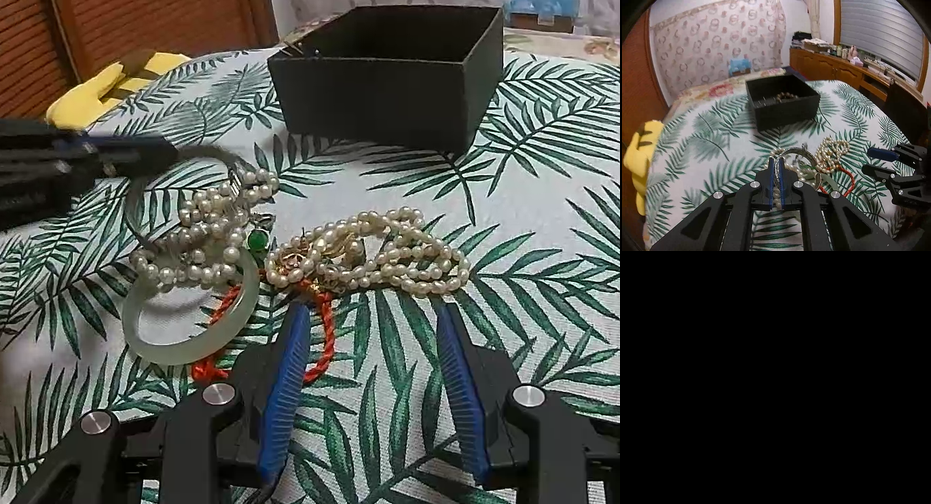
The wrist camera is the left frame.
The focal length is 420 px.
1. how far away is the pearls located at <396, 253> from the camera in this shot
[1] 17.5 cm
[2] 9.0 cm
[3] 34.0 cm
[1] 17.5 cm
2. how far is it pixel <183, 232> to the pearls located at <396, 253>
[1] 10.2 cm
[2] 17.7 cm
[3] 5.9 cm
[1] 10.2 cm
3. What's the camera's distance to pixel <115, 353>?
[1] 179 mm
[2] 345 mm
[1] 179 mm
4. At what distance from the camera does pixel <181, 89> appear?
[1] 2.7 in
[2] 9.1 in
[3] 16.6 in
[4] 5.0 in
[3] 16.6 in
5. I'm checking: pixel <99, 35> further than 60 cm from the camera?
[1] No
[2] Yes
[2] Yes
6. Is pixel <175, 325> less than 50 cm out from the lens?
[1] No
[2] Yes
[2] Yes
